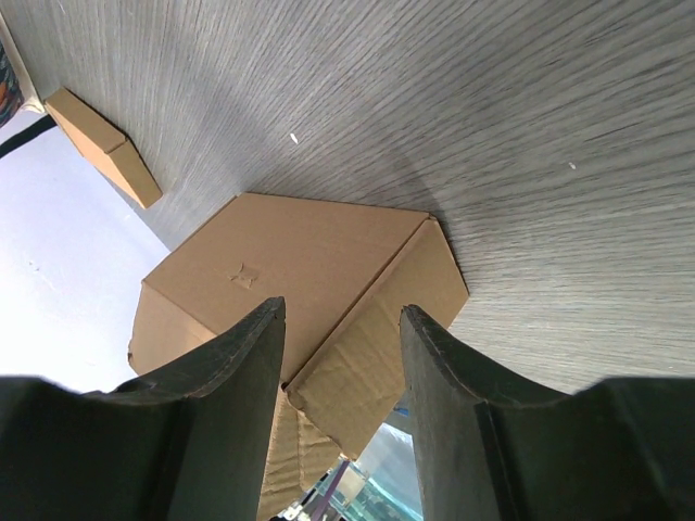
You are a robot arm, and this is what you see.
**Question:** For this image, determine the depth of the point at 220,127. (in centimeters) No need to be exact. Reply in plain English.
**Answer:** Measured from the camera, the point at 220,127 is 26 cm away.

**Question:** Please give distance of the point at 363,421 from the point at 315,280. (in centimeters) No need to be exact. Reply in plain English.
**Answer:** distance from the point at 363,421 to the point at 315,280 is roughly 6 cm

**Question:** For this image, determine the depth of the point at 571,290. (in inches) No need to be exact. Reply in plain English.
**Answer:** The estimated depth of the point at 571,290 from the camera is 6 in.

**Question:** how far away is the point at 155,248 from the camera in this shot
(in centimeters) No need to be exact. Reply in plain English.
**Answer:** From where the picture was taken, the point at 155,248 is about 75 cm away.

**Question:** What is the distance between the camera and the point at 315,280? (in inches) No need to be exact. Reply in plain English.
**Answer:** The distance between the lens and the point at 315,280 is 7 in.

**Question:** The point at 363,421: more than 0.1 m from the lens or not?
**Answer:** yes

